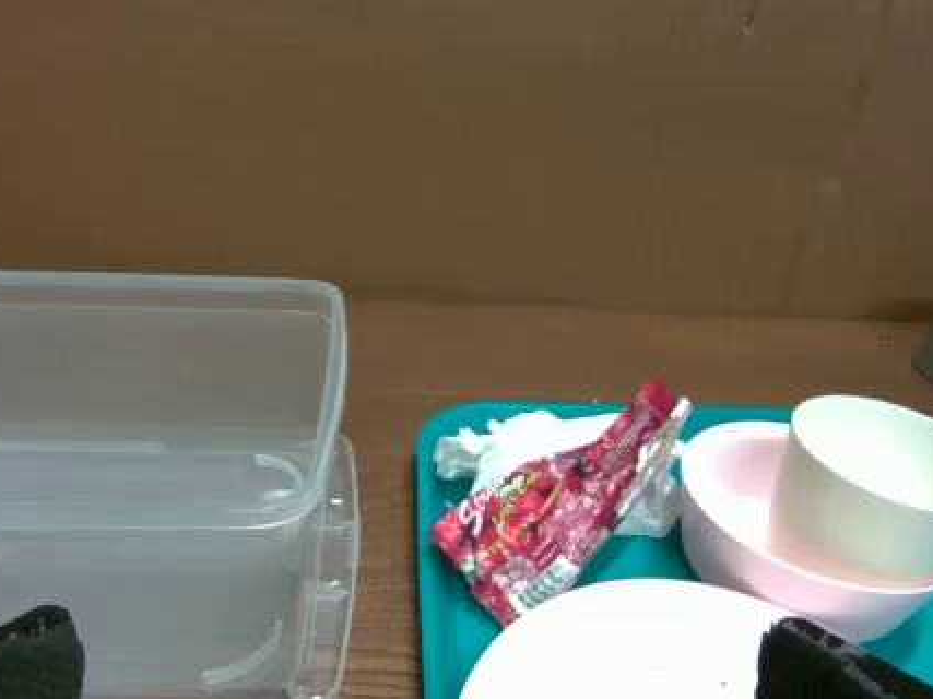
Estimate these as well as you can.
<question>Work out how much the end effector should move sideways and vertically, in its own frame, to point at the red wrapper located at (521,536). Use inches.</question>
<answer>Right 1.7in / down 4.8in.</answer>
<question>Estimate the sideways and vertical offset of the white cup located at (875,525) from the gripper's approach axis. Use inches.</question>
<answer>Right 6.6in / down 3.4in.</answer>
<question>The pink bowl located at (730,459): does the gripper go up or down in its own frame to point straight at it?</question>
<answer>Down.</answer>
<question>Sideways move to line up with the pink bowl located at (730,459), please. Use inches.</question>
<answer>Right 6.2in.</answer>
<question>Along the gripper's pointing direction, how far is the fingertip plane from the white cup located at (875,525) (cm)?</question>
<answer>14.3cm.</answer>
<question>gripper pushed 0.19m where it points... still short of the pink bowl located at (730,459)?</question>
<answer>Yes.</answer>
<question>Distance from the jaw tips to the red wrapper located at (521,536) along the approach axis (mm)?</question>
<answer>186mm.</answer>
